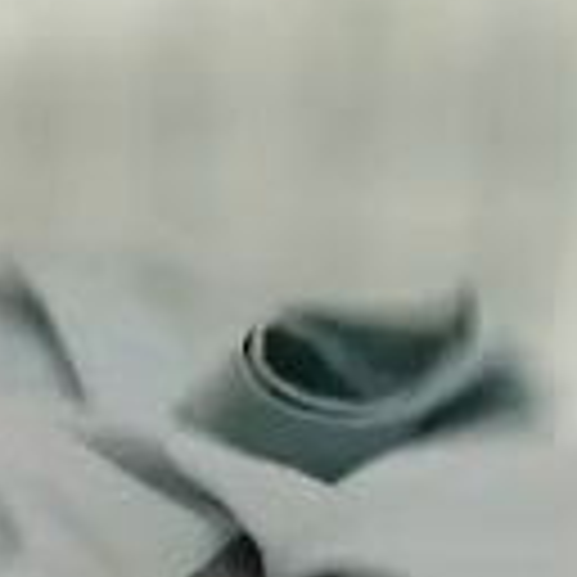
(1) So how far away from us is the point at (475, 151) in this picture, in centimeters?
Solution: 38.6
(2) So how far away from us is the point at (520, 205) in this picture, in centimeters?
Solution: 37.9
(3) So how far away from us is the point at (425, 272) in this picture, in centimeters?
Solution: 38.9
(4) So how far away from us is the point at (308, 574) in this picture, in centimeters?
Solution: 16.7
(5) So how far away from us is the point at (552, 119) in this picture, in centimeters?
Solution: 37.7
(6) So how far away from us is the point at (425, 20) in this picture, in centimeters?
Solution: 39.2
